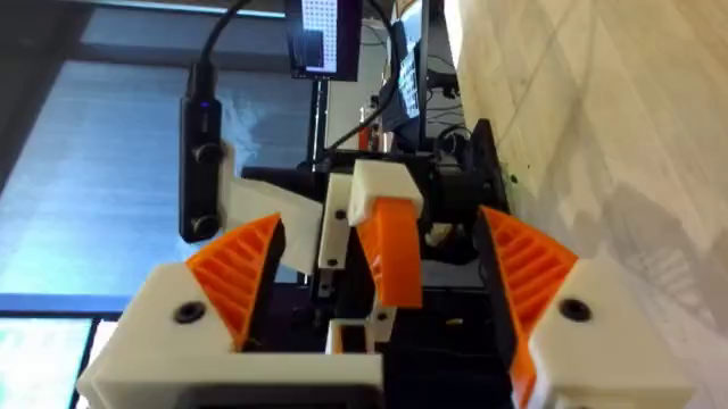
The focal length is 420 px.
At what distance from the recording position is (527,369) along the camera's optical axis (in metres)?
0.105

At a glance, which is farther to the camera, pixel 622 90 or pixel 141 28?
pixel 141 28

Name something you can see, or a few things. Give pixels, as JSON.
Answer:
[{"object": "orange wedge", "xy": [391, 250]}, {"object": "white block", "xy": [381, 186]}]

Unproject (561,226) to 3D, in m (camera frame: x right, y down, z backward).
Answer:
(0.156, 0.023, -0.337)

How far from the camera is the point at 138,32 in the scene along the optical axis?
8.217 ft

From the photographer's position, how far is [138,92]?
234.0 cm

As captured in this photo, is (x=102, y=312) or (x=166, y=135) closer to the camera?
(x=102, y=312)

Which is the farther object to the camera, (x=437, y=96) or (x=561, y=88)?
(x=437, y=96)

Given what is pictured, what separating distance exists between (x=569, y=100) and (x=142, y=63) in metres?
2.659

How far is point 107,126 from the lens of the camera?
2.235m

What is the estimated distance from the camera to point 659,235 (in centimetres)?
23.7

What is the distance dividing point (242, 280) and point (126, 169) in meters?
2.363

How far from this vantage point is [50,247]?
1955 millimetres

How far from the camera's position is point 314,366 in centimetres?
9.3

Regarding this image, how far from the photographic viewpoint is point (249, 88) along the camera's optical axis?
250.0 cm

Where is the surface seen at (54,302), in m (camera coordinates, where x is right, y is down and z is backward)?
(-1.421, 0.472, -1.873)

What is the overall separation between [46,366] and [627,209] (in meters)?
2.320
